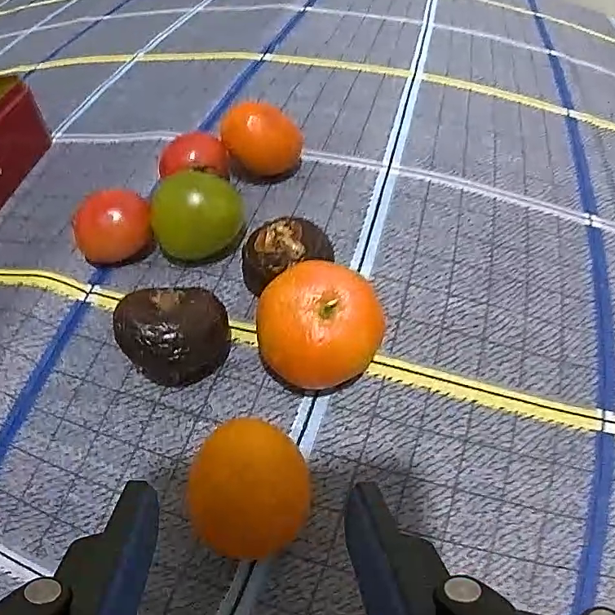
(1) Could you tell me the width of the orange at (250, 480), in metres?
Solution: 0.032 metres
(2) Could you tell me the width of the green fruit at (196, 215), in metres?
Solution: 0.036 metres
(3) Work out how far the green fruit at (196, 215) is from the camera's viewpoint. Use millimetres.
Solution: It's 182 millimetres away.
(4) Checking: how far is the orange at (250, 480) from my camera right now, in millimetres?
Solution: I'd estimate 124 millimetres.
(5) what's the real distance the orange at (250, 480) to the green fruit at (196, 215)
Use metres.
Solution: That's roughly 0.105 metres.
